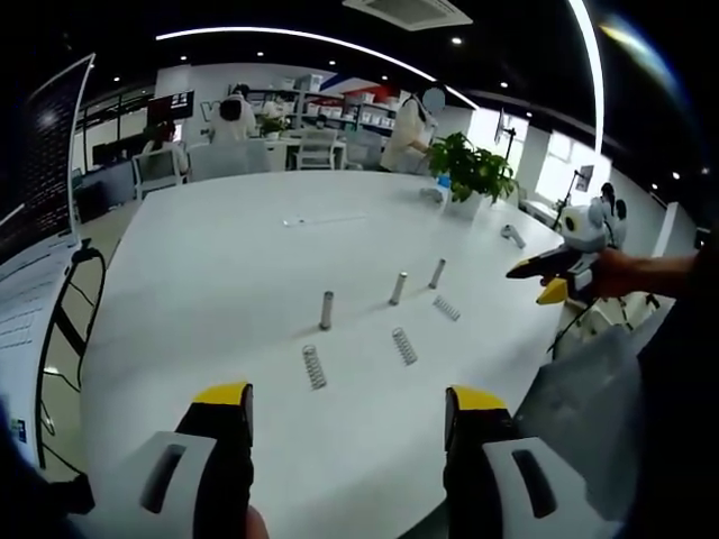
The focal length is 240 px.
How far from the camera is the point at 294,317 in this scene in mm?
319

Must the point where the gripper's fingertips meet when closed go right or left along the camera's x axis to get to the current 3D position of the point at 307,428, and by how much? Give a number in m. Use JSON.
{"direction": "left", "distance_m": 0.050}

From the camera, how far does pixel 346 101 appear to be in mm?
3241

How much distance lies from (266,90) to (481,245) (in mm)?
5510

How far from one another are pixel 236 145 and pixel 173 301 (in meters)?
1.04

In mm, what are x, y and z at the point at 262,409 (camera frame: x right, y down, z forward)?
(-94, 133, 205)

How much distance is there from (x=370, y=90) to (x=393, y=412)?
6559mm

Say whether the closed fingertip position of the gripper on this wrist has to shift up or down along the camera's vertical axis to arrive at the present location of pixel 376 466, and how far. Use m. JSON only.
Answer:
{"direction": "down", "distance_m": 0.120}

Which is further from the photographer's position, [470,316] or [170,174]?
[170,174]

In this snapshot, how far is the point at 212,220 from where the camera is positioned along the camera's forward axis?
52.1 cm

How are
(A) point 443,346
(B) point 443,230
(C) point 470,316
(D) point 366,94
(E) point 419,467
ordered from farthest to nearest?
1. (D) point 366,94
2. (B) point 443,230
3. (C) point 470,316
4. (A) point 443,346
5. (E) point 419,467

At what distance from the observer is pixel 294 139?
2788 mm

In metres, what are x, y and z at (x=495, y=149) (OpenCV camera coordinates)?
(3.258, -2.983, 4.122)

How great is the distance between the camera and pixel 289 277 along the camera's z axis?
1.274 ft

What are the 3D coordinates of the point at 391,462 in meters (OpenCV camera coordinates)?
(0.037, 0.178, 0.180)

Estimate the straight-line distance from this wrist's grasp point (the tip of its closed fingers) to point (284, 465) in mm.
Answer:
139

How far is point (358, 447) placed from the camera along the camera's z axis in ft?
0.62

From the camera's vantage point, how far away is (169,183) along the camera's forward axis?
4.996 feet

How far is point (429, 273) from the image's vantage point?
0.47 metres

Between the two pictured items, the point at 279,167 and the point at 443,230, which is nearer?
the point at 443,230

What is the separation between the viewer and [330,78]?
4.09 m

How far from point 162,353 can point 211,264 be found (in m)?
0.20

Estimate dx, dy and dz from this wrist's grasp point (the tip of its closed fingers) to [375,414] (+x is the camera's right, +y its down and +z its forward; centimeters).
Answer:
(2.0, 8.5, 10.7)

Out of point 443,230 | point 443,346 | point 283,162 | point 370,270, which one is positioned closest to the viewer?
point 443,346

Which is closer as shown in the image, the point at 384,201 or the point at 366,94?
the point at 384,201

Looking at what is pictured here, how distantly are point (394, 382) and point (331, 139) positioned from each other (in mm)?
3153

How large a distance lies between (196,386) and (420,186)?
52.30 inches
